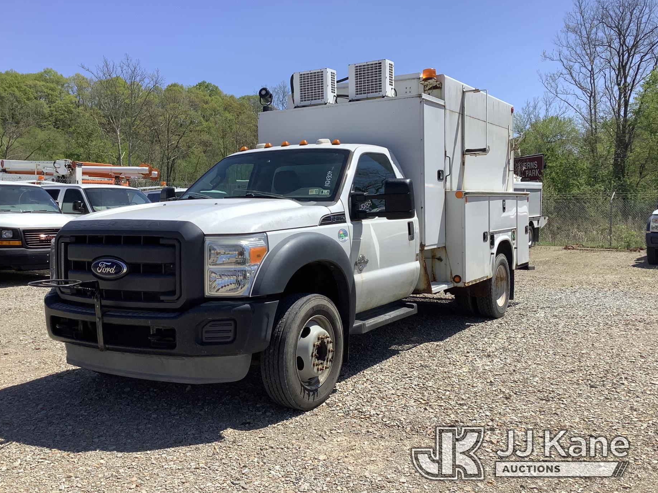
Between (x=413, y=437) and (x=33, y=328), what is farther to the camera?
(x=33, y=328)

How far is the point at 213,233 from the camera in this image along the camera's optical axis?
4.11 metres

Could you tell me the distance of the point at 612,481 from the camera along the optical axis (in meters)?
3.49

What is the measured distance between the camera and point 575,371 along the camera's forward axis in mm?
5687

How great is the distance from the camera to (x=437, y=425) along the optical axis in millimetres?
4316

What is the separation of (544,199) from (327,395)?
2021cm

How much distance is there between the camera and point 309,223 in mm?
4766

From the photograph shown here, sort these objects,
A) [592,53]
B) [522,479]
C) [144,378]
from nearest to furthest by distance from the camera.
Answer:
[522,479] < [144,378] < [592,53]

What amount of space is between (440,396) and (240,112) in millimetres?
41678

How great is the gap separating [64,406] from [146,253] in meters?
1.60

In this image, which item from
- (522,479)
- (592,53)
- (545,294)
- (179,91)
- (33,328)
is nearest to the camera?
(522,479)

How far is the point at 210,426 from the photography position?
4.32 metres

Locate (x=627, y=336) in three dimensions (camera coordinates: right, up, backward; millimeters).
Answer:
(3517, -1059, -7150)

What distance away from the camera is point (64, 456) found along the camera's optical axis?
149 inches

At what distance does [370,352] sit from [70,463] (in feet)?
11.4

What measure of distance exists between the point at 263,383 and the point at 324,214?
4.77 feet

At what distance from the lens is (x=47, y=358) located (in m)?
6.23

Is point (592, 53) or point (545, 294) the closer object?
point (545, 294)

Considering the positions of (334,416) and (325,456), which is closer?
(325,456)

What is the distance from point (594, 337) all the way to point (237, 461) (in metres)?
4.99

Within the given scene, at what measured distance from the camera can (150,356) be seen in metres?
4.27

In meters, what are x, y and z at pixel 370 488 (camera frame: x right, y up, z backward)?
(0.24, -1.37, -3.39)

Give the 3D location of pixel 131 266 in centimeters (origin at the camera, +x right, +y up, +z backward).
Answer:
(-140, -14, -423)
